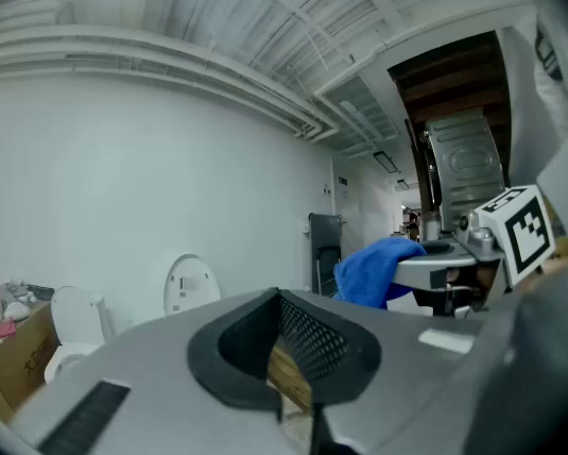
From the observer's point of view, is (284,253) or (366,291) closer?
(366,291)

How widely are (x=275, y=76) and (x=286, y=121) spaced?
573 mm

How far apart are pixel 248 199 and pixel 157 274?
3.518ft

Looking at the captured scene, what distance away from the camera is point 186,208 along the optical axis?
119.2cm

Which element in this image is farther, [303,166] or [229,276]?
[303,166]

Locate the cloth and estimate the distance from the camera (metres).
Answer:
(371, 268), 0.163 metres

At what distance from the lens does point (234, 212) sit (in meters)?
1.475

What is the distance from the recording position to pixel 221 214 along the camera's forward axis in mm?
1393

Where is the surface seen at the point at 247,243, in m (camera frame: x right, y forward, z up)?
(-0.355, 1.562, -0.167)

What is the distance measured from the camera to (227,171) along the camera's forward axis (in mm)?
1431

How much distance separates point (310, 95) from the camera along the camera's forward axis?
4.976 feet

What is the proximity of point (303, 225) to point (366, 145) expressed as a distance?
1887 millimetres

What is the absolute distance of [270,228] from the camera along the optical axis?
174.4 centimetres

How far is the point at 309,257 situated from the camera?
2.143 meters

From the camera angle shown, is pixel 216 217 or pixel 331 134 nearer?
pixel 216 217

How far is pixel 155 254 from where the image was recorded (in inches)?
40.75

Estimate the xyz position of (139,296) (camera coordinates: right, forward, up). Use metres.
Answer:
(-1.099, 0.934, -0.566)

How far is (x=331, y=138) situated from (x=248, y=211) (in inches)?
77.70
